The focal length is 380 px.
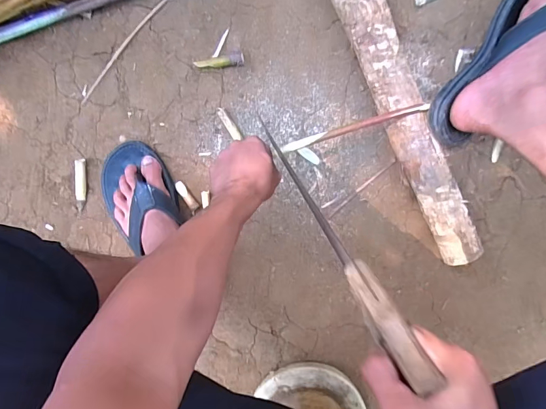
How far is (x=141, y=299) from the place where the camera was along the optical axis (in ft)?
0.875

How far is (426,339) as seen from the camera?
28.4cm

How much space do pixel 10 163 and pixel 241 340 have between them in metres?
0.490

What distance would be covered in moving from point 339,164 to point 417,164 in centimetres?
11.8

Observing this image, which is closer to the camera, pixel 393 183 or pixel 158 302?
pixel 158 302

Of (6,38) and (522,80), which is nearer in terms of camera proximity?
(522,80)

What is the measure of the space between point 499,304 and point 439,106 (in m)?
0.358

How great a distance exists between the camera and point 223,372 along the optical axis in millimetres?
648

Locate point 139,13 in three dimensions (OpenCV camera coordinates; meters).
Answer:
(-0.213, -0.305, 0.604)

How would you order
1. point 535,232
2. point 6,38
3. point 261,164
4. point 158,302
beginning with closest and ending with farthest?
point 158,302 → point 261,164 → point 6,38 → point 535,232

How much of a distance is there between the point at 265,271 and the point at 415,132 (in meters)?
0.318

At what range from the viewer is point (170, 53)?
61.1 cm

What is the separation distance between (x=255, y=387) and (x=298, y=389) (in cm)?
7.2

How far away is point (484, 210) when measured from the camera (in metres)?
0.647

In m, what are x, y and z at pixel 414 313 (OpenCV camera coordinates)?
(0.237, 0.182, 0.655)

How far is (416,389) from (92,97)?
60.8cm

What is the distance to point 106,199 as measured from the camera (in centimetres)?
61.5

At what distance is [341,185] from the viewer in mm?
634

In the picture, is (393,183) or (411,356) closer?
(411,356)

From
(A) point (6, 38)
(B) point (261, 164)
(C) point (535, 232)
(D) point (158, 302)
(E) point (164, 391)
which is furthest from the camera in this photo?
(C) point (535, 232)

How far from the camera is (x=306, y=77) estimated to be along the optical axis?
0.624 m

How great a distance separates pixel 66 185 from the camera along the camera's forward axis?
0.629 m

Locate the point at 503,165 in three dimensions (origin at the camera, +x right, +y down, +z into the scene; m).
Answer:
(0.372, -0.063, 0.641)
